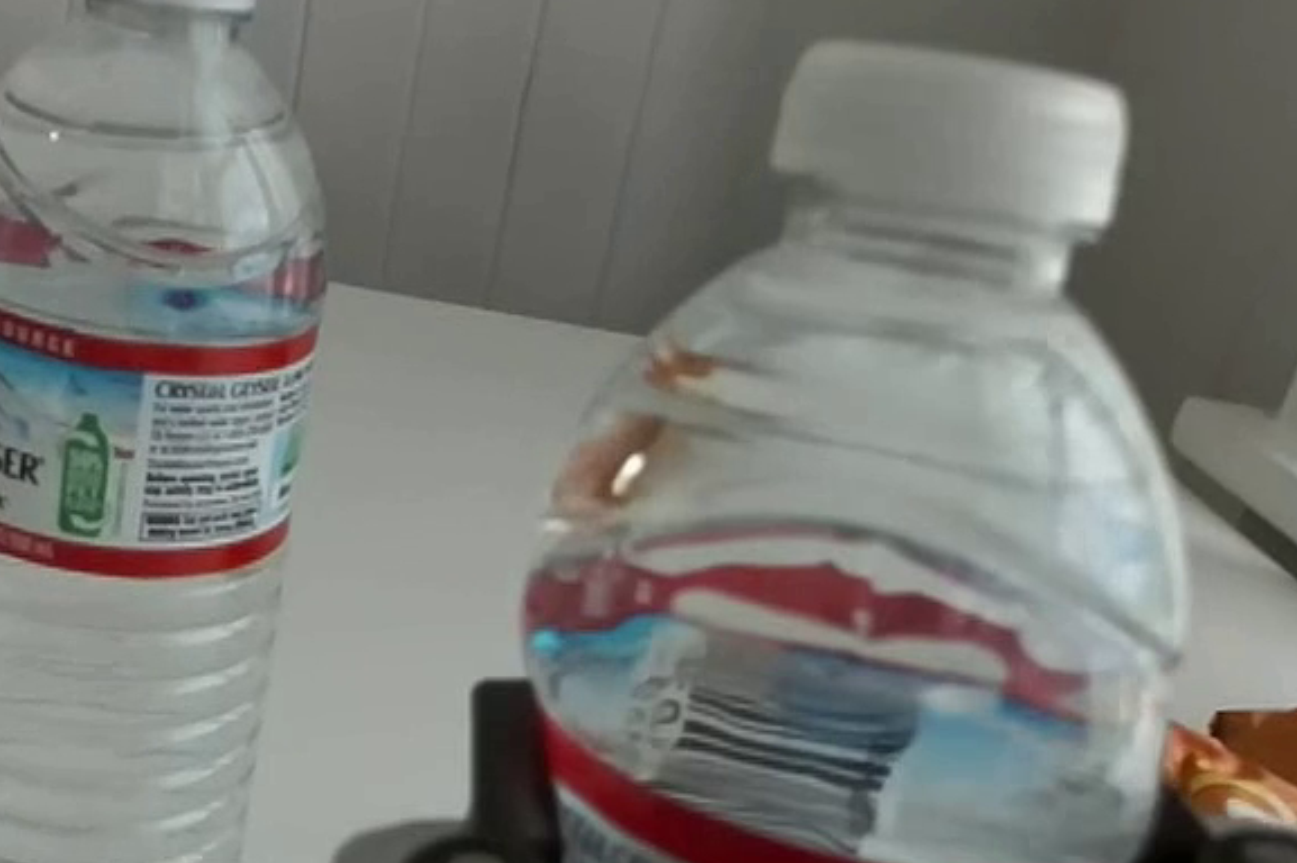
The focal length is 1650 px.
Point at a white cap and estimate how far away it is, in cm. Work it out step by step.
Location: (927, 129)
Opposite edges: (784, 105), (1121, 159)
Span in the image = √((1121 − 784)² + (159 − 105)²) = 341 px
Real span ≈ 2.6 cm
Distance from the camera = focal length × real span ÷ span in the image = 1650 × 2.6 ÷ 341 = 12.6 cm
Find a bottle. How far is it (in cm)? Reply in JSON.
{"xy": [127, 302], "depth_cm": 24.6}
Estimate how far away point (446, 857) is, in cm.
12.6
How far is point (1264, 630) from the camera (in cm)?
63.1
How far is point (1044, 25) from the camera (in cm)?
106.0
